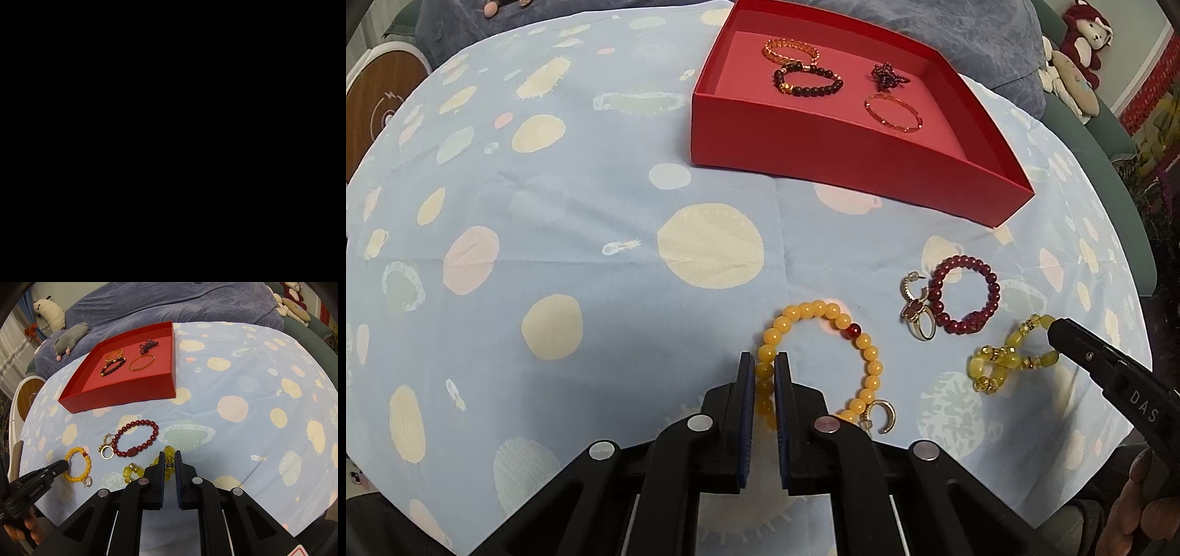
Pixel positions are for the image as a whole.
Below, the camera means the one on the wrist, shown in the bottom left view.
Q1. how far away is point (143, 342) from the camera in this shot
I need it in millimetres.
A1. 321mm

Q2. What depth would a depth sensor at the camera report for the red box @ (126, 391)? I need it in millimetres.
A2. 184mm

Q3. the depth at the light blue patterned cloth @ (253, 387)? I need it in millimetres.
A3. 178mm

Q4. i need the depth for point (206, 321)
I need it in millimetres.
A4. 625mm

Q5. How far does the light blue patterned cloth @ (253, 387) sit from point (134, 476)? I need it in millimetres.
A5. 222mm

Q6. Of point (246, 485) and point (148, 388), which sits deeper in the scene?
A6. point (148, 388)

Q7. depth of point (104, 459)
I need it in millimetres.
A7. 170mm

Q8. Point (134, 476) — depth? I need it in millimetres.
A8. 150mm

